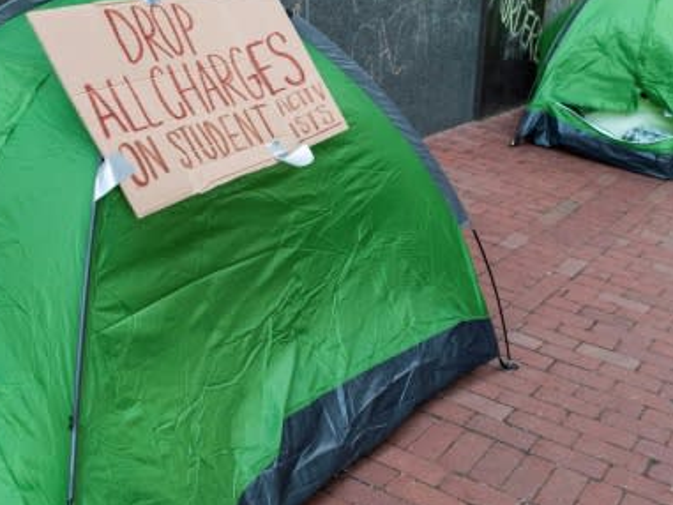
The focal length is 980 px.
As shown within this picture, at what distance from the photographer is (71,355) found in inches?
112

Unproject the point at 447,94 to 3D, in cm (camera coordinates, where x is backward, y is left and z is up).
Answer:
(-766, -87, 124)

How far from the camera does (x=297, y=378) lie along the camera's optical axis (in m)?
3.54

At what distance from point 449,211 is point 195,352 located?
160 centimetres

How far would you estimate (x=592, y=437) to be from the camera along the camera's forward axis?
408cm

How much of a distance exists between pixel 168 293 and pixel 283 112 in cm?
86

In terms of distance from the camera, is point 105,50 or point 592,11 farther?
point 592,11

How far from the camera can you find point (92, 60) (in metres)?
3.11

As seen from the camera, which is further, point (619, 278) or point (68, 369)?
point (619, 278)

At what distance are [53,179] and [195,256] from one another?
50 centimetres

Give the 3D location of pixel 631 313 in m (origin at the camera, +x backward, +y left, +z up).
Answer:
(-5.15, -1.57, -0.32)

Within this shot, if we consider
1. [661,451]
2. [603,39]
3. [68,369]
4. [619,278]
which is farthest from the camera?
[603,39]

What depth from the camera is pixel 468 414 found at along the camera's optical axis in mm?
4181

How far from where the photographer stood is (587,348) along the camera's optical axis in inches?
188

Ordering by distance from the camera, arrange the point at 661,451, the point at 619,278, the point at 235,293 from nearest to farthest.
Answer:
1. the point at 235,293
2. the point at 661,451
3. the point at 619,278

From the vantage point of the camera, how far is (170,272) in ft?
10.3

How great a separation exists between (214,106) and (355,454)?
1418mm

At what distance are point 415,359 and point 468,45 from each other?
13.8ft

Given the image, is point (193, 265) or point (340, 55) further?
point (340, 55)

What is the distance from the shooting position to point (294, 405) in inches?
138

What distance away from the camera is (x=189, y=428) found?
10.2 ft

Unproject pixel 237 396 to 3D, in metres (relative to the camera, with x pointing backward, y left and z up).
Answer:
(-3.28, 0.33, -0.48)

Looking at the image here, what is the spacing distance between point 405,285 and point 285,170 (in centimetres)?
81
